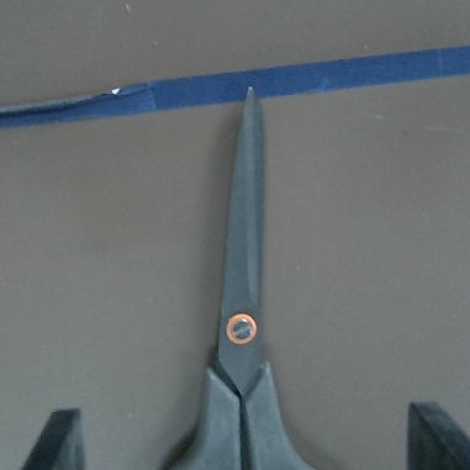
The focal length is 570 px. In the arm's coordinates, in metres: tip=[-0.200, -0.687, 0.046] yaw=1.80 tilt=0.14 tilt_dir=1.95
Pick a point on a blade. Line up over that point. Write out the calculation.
Blade: at (239, 360)
Going straight down, the gripper lands at: (216, 369)
Error right in the picture ≈ 0.008 m
Error up in the picture ≈ 0.003 m
Picture right, in the arm's axes = (cos(yaw), sin(yaw)) = (cos(1.80), sin(1.80)) = (-0.227, 0.974)
Picture up, in the arm's axes = (-sin(yaw), cos(yaw)) = (-0.974, -0.227)
Move = error right × picture right + error up × picture up = 0.008 × (-0.227, 0.974) + 0.003 × (-0.974, -0.227) = (-0.005, 0.007) m
New position = tip + move = (-0.200, -0.687) + (-0.005, 0.007) = (-0.205, -0.680) m
Length of the move = √((-0.005)² + 0.007²) = 0.009 m
Already lined up (within 0.02 m)? 0.009 < 0.02, so yes
